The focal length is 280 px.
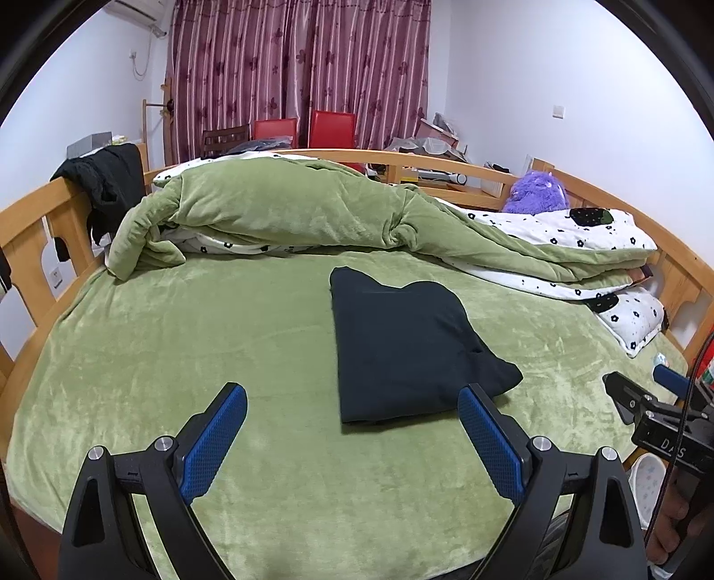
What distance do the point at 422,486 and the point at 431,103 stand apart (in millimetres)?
2834

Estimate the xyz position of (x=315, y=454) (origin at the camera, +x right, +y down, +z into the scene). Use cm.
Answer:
(-5.1, 19.2, 32.9)

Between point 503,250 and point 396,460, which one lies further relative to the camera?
point 503,250

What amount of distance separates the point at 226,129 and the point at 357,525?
254.8 centimetres

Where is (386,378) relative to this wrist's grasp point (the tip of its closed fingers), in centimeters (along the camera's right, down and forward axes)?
(4.6, 5.9, 23.8)

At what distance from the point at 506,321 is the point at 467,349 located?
0.769ft

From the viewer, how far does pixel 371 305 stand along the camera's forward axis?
1.568 ft

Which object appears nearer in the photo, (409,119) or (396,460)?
(396,460)

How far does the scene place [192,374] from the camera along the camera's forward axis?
410 millimetres

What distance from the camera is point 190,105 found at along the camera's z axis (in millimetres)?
1540

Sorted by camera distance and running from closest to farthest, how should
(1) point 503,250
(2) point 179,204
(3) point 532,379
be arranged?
(3) point 532,379
(2) point 179,204
(1) point 503,250

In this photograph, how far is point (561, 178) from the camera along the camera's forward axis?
0.997 m

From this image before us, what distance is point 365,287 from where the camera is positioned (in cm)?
55.9

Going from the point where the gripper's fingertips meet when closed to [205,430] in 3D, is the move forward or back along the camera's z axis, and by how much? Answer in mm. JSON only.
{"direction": "back", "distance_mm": 50}

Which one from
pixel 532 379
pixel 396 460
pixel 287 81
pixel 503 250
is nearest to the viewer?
pixel 396 460

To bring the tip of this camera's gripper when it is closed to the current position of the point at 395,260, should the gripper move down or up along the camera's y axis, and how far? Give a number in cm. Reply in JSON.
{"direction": "up", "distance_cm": 17.7}

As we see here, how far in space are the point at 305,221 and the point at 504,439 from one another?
0.695 m

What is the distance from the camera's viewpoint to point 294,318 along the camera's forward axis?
54.7 cm

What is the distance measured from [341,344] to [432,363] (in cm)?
14.4

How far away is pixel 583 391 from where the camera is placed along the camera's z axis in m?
0.405

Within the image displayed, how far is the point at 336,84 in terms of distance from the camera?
5.627 feet

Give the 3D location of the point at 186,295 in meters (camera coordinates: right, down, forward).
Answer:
(-0.409, -0.038, 0.584)

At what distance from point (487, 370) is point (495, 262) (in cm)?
44.8

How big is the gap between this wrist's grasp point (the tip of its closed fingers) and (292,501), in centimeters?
25.4

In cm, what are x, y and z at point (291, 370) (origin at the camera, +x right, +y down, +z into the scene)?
(-10.3, 9.9, 44.3)

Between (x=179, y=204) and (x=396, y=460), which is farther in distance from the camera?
(x=179, y=204)

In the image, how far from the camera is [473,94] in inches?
61.27
